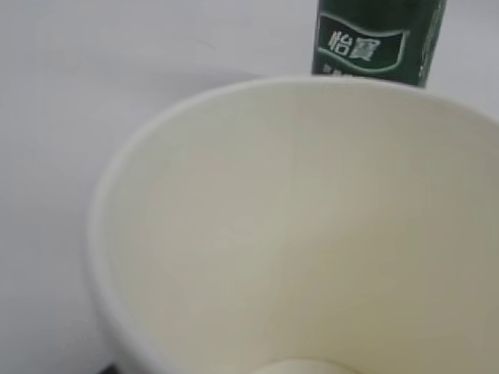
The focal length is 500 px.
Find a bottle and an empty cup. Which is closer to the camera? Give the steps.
Bottle: at (381, 25), depth ≈ 20.6 cm
Empty cup: at (361, 272), depth ≈ 12.9 cm
Depths: 12.9 < 20.6
Answer: empty cup
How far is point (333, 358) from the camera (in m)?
0.149
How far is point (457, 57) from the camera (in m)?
0.353
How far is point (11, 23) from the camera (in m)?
0.337
